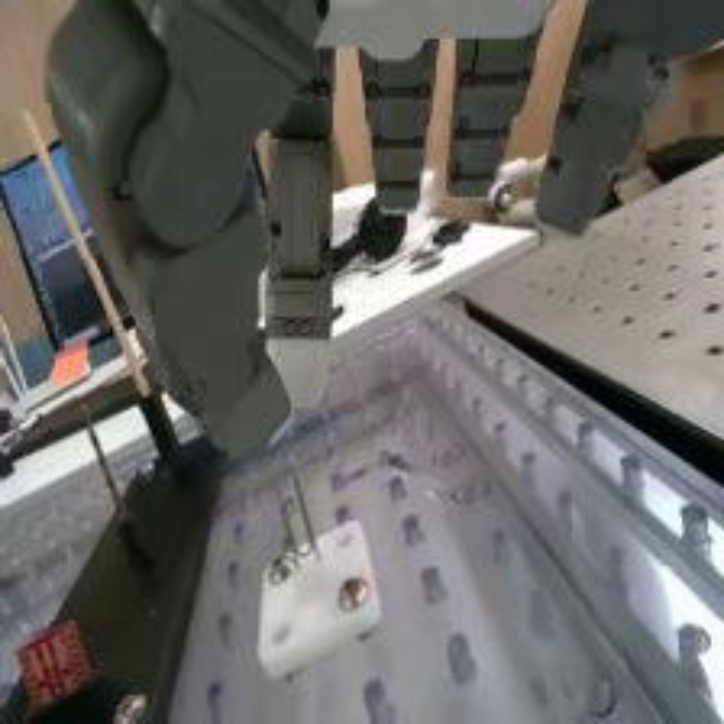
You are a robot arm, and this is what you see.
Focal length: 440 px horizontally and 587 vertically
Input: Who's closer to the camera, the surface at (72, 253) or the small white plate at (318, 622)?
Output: small white plate at (318, 622)
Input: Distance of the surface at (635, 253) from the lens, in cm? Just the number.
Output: 29.3
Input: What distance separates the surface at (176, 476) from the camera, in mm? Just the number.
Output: 269
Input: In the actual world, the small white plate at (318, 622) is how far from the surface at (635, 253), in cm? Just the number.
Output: 27.4
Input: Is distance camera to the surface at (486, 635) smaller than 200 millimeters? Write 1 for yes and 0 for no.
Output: 1
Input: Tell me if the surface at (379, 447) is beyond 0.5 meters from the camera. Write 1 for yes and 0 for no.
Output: 0
